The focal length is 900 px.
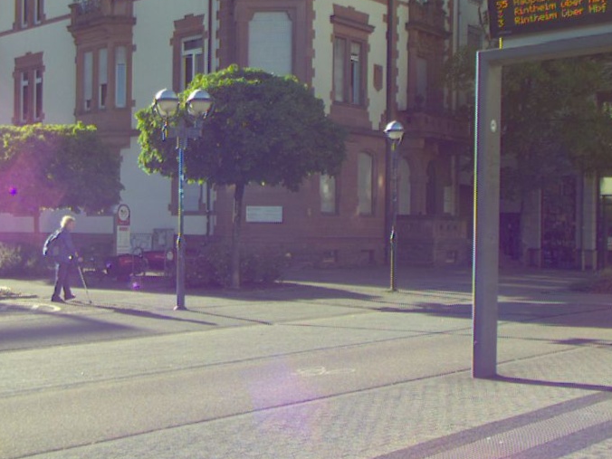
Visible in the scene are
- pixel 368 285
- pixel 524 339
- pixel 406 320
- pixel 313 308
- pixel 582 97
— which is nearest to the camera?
pixel 524 339

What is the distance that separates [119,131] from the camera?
33022 millimetres

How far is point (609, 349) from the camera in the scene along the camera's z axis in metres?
10.8

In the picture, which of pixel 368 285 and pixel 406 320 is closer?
pixel 406 320

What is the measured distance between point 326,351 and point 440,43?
95.5ft

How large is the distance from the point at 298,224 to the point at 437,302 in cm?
1266

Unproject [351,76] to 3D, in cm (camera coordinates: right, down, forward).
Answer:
(146, -520, 3312)

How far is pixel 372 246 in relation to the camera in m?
34.6

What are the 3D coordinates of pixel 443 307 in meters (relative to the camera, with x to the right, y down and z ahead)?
(2.35, 1.36, 17.42)

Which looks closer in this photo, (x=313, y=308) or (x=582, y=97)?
(x=313, y=308)

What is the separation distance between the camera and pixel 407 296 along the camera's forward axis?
20.1 meters

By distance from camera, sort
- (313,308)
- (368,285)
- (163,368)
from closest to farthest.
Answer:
(163,368) → (313,308) → (368,285)

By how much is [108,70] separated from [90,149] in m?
7.63

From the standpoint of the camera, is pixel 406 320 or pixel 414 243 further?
pixel 414 243

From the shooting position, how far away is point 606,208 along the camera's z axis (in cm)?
4100

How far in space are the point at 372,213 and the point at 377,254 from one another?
1.49 m

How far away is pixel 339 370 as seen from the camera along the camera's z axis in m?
8.57

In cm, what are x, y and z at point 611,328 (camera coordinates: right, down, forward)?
(385, 125, 1323)

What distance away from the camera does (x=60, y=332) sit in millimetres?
12024

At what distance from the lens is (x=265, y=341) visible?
11218 millimetres

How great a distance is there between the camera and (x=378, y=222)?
3452 cm

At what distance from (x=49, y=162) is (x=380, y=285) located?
9.61m

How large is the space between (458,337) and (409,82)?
82.2ft
